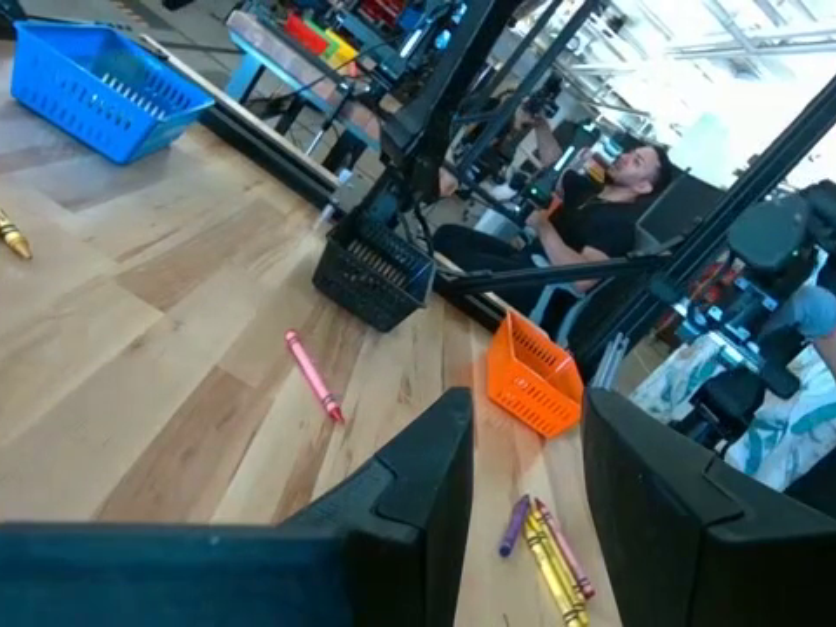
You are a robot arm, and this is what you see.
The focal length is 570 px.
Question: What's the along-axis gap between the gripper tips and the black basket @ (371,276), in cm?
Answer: Close to 41.2 centimetres.

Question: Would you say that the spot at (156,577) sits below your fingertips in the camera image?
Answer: Yes.

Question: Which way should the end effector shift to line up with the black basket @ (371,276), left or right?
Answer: Looks like left.

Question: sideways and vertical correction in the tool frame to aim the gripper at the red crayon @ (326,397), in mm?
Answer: It's 126 millimetres to the left and 140 millimetres down.

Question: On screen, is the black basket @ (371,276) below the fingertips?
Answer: No.

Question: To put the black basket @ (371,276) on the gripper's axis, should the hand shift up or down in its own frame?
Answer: Move down.

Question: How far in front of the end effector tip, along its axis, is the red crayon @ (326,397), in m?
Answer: About 0.270 metres along the axis.

